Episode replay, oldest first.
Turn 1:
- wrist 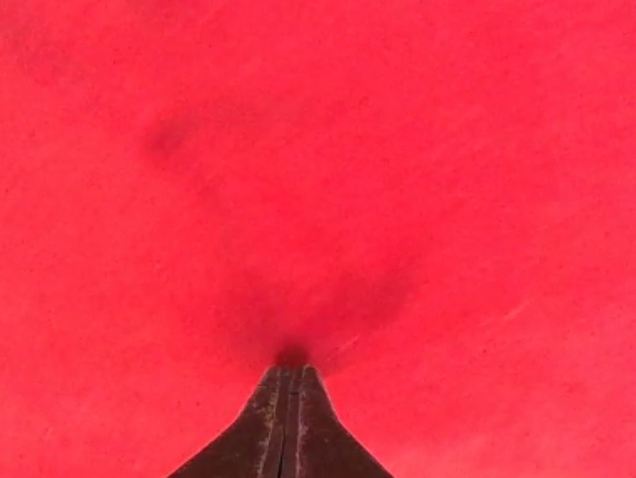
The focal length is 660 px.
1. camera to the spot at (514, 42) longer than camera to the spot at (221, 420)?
no
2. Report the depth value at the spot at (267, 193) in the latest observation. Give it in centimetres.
Along the camera's viewing axis, the spot at (267, 193) in the latest observation is 12.7 cm out.
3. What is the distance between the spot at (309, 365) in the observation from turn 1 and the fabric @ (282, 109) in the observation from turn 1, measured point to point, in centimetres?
The vector from the spot at (309, 365) in the observation from turn 1 to the fabric @ (282, 109) in the observation from turn 1 has a length of 6.2 cm.
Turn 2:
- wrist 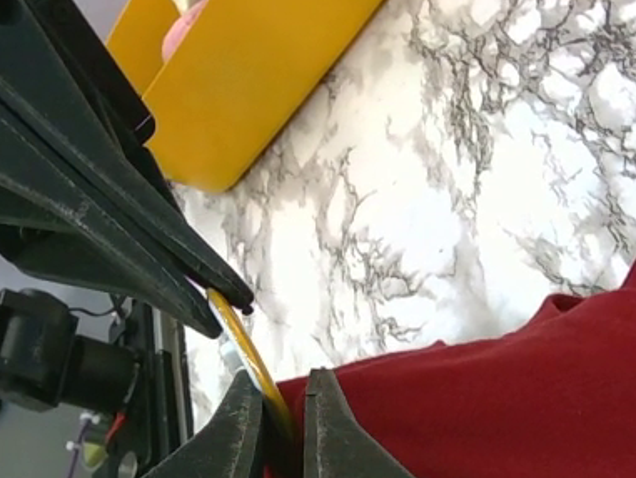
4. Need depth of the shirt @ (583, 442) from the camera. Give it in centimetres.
From where the picture was taken, the shirt @ (583, 442) is about 20.0 cm away.
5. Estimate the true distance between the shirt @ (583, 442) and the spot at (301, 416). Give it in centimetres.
Measured point to point, the shirt @ (583, 442) and the spot at (301, 416) are 12.8 cm apart.
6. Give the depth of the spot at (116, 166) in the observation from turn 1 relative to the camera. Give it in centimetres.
The spot at (116, 166) in the observation from turn 1 is at a depth of 12.3 cm.
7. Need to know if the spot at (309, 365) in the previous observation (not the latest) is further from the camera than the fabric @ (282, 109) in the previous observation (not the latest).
yes
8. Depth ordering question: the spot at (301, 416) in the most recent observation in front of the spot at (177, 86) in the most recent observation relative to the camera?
yes
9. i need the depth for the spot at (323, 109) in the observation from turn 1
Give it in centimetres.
The z-distance from the camera to the spot at (323, 109) in the observation from turn 1 is 11.9 cm.
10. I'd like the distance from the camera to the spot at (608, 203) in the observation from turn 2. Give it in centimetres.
From where the picture was taken, the spot at (608, 203) in the observation from turn 2 is about 30.2 cm away.
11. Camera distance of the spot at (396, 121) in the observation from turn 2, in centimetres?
The distance between the lens and the spot at (396, 121) in the observation from turn 2 is 45.1 cm.
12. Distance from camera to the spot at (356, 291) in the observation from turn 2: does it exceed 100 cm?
no
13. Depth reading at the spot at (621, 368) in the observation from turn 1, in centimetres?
The distance between the camera and the spot at (621, 368) in the observation from turn 1 comes out to 15.2 cm.
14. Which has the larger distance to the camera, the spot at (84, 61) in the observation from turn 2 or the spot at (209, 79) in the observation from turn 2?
Ranking the spot at (84, 61) in the observation from turn 2 and the spot at (209, 79) in the observation from turn 2 by depth, the farther comes out as the spot at (209, 79) in the observation from turn 2.
